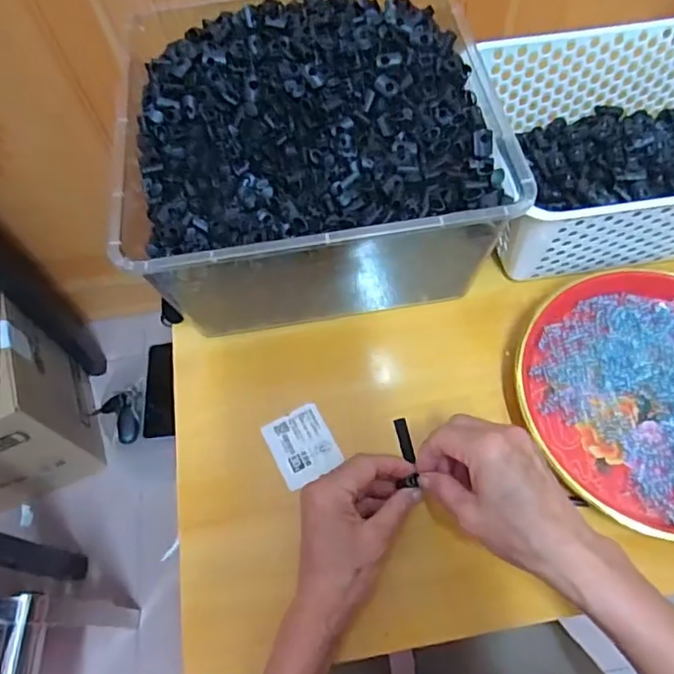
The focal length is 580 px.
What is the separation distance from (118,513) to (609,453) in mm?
796

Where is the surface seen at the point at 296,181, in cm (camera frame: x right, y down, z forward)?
(-3.3, -12.6, 46.4)

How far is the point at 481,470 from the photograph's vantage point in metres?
0.351

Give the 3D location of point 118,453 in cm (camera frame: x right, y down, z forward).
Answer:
(-37.8, 20.0, 100.2)

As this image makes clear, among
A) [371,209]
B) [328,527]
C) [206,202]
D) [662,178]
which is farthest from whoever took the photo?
[662,178]

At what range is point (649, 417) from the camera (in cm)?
46.0

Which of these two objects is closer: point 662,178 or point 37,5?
point 662,178

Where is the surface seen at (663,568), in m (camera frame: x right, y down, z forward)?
(0.246, 0.174, 0.442)

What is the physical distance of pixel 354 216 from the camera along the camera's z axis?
16.68 inches

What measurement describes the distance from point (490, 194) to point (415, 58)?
153 millimetres

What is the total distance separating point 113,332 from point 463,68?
861 millimetres

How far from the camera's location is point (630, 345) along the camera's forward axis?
478 millimetres

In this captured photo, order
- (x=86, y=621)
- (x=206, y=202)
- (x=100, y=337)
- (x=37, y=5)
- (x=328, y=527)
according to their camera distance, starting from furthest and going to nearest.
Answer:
(x=100, y=337) > (x=86, y=621) > (x=37, y=5) > (x=206, y=202) > (x=328, y=527)

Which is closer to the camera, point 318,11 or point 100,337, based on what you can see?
point 318,11

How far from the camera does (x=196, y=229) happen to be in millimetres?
456

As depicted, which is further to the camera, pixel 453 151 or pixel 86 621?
pixel 86 621

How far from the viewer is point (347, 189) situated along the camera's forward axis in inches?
17.43

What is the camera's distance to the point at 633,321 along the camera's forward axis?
0.492 metres

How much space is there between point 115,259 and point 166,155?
118mm

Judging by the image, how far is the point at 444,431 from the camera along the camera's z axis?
387mm

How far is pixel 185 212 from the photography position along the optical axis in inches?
17.98

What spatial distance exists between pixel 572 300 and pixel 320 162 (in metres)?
0.249

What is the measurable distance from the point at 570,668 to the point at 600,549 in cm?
20.3
